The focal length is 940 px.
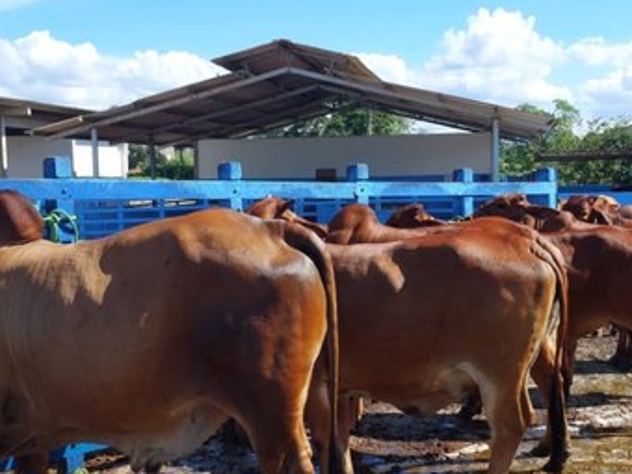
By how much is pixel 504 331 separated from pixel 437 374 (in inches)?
17.8

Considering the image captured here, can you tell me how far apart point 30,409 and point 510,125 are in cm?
1928

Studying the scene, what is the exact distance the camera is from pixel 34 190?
19.7 ft

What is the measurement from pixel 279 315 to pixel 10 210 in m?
1.55

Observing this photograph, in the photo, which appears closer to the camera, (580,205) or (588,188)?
(580,205)

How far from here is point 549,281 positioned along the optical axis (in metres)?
5.34

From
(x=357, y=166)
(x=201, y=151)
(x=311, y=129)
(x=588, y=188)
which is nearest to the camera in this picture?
(x=357, y=166)

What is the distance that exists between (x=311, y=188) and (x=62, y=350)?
3.94 m

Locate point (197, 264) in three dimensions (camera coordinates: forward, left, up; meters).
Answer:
(4.19, 0.52, -0.13)

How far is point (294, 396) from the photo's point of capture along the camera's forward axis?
165 inches

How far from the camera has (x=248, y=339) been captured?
4094 millimetres

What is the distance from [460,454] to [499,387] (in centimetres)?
154

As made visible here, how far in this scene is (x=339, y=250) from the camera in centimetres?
545

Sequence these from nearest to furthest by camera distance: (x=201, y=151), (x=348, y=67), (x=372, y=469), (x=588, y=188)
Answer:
(x=372, y=469)
(x=348, y=67)
(x=201, y=151)
(x=588, y=188)

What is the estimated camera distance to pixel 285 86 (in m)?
22.3

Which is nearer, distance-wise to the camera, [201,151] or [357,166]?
[357,166]

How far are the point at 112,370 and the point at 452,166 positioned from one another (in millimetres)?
21589

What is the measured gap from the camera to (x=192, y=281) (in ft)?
13.7

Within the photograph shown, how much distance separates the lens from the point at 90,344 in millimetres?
4193

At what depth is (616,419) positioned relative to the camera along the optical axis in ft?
24.3

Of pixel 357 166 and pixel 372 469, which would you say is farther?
pixel 357 166

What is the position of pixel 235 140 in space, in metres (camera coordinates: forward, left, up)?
(28.51, 2.41, 2.90)

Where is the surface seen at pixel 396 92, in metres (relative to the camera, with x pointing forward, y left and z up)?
(19.88, -1.73, 3.07)
